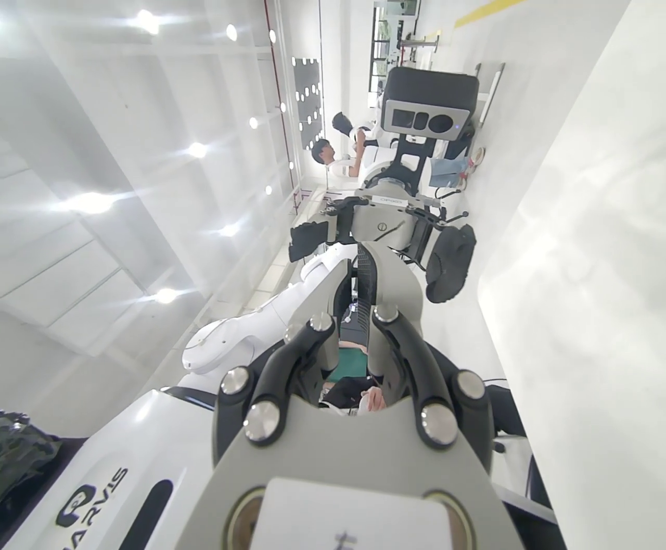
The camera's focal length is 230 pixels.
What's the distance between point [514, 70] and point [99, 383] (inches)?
Looks like 218.1 in.
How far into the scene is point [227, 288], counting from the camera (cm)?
Estimated at 455.1 cm.
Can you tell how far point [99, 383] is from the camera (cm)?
Close to 293.7 cm.
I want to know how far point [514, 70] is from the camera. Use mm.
Maybe 1792 mm.
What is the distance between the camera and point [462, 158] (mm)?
It's 2471 mm away.
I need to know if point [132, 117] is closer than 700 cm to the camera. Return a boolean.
True
